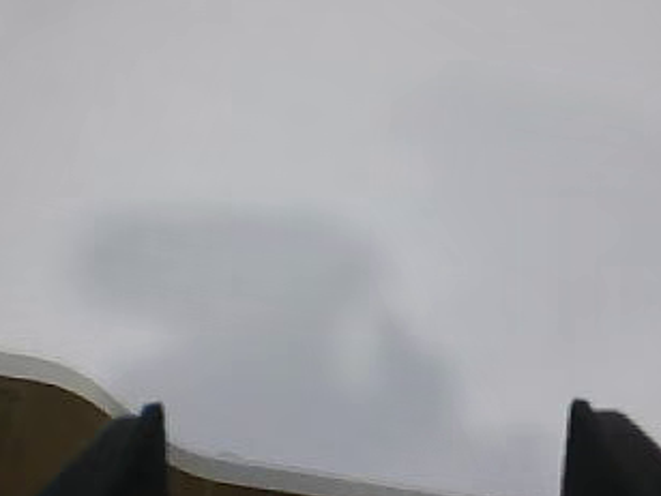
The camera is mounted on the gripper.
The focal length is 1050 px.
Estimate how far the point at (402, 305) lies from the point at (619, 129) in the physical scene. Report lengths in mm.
Estimated: 136 millimeters.

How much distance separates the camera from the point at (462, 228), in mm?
406 millimeters, roughly.

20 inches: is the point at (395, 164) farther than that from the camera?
no

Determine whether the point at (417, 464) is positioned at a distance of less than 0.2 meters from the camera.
no

